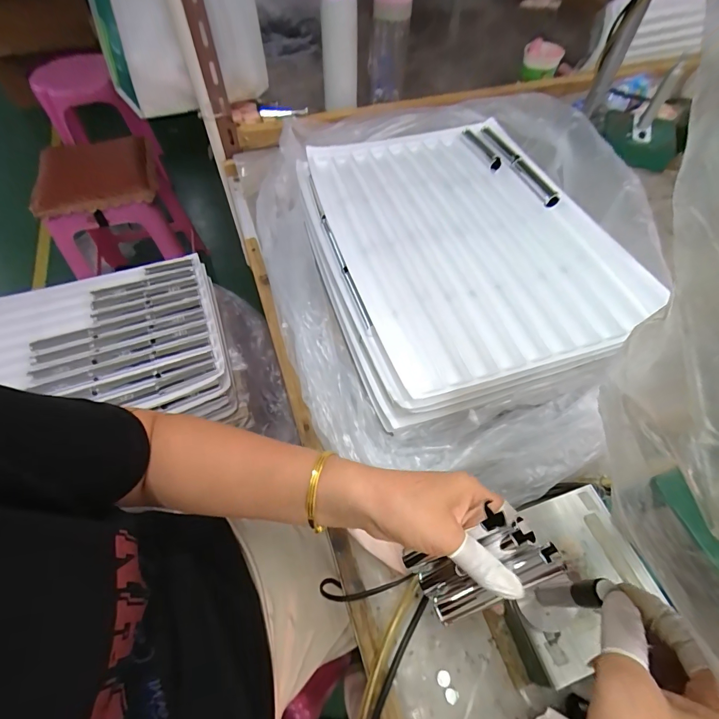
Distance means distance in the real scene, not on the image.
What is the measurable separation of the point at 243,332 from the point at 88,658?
61.8 cm

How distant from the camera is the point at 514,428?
381 mm

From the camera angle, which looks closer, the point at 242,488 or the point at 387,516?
the point at 387,516

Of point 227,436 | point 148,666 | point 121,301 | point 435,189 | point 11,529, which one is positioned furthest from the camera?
point 121,301

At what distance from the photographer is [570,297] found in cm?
43.6

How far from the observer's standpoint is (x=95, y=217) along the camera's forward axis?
3.380ft

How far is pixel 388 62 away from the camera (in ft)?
2.469

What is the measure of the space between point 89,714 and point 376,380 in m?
0.317

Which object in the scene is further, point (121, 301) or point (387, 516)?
point (121, 301)

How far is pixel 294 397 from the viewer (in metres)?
0.448

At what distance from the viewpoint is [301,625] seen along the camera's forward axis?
422 mm

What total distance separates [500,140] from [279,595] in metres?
0.689

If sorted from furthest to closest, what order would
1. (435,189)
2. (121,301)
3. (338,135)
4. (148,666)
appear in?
(121,301)
(338,135)
(435,189)
(148,666)

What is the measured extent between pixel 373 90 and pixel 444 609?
0.910 m

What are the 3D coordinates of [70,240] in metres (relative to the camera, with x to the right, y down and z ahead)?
(-0.806, -0.333, 1.065)

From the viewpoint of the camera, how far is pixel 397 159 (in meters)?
0.581

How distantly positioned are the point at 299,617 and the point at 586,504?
325mm

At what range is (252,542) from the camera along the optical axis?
0.456m

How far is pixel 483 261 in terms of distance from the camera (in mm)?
444

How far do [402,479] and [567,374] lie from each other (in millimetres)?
239

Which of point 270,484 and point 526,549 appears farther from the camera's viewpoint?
point 270,484

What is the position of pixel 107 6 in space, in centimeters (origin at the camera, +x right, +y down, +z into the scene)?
(-32.3, -45.3, 49.0)

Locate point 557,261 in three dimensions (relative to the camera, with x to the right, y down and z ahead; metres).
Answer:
(0.240, -0.119, 0.465)
